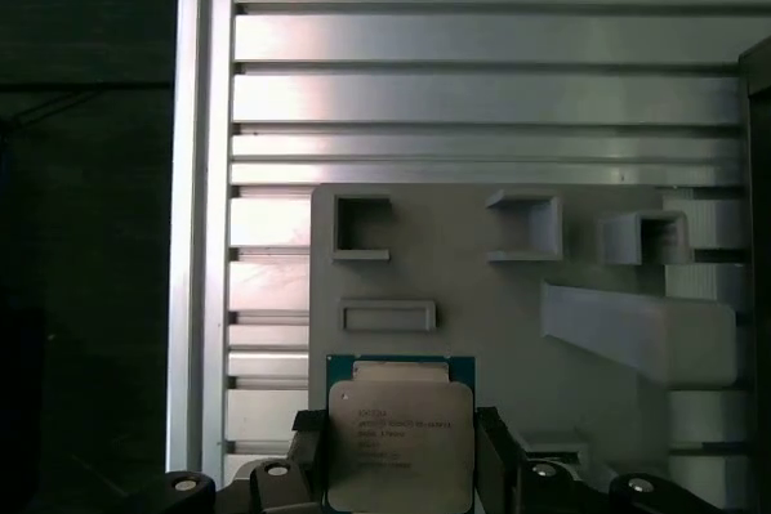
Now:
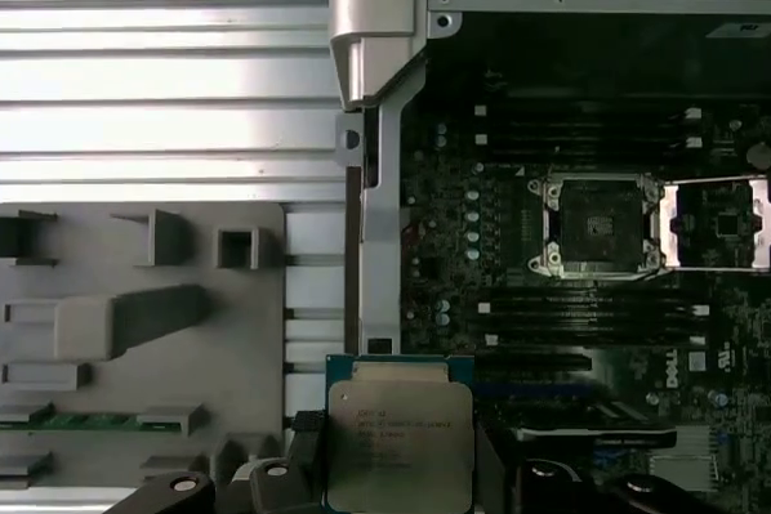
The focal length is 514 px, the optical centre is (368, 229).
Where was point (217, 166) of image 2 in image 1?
[579, 144]
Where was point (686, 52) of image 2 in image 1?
out of view
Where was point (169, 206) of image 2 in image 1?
[529, 190]
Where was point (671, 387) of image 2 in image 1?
out of view
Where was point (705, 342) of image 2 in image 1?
out of view
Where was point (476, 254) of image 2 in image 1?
out of view
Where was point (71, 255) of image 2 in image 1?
[413, 246]
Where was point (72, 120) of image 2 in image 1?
[403, 84]
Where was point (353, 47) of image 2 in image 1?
out of view
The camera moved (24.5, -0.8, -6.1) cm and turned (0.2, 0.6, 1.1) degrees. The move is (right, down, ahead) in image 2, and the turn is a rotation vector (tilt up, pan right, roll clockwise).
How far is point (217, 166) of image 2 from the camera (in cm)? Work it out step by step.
Same point in image 1: (579, 144)
Lens distortion: small
With the camera's turn undone = (579, 144) rotated by (-0.2, -0.6, -1.1) degrees = (571, 142)
Disparity in x = 571 - 217 = 354 px
Pixels from centre = 571 - 368 = 203 px
Depth = (focal length × move right - pixels from centre × move ahead) / disparity = (514 × 24.5 - 203 × (-6.1)) / 354 = (12593 - (-1238.3)) / 354 = 13831.3 / 354 = 39.1 cm
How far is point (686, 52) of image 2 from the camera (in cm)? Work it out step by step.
Same point in image 1: out of view, so can't triangulate
Estimated depth ≈ 27.3 cm
